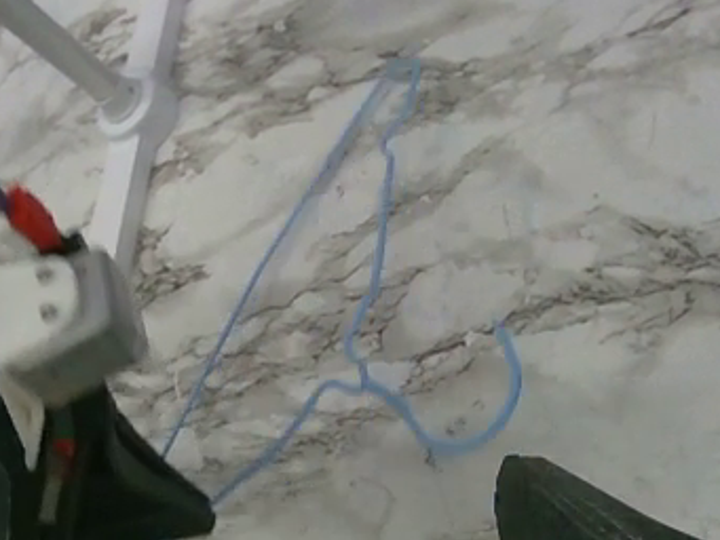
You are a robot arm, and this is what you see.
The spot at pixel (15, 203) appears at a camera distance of 28 cm.
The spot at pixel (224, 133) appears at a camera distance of 58 cm.
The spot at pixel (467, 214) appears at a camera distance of 47 cm.
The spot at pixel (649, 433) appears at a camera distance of 38 cm.
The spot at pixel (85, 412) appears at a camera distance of 30 cm.
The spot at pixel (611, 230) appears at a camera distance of 43 cm.
